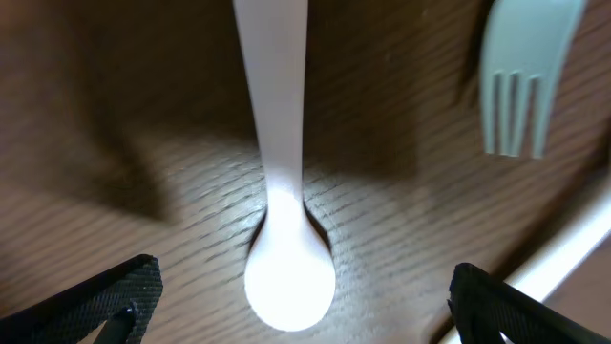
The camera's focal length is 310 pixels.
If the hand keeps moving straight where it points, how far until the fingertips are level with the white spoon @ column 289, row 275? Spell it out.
Two centimetres.

